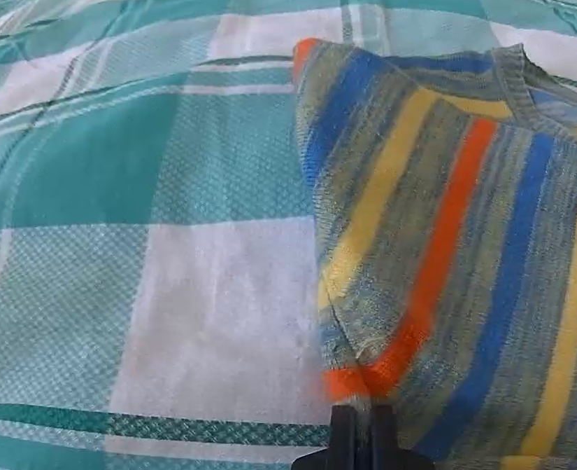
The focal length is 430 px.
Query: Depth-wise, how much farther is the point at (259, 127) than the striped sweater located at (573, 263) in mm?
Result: ~57 millimeters
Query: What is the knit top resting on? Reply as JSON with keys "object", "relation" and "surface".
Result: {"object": "knit top", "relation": "on", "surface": "checked cloth"}
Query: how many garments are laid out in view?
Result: Just one
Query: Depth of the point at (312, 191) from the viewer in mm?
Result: ~146 millimeters
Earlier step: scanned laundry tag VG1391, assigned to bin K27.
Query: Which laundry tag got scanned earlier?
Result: The scanned laundry tag was VG1391.
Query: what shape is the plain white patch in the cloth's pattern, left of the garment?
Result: Roughly rectangular
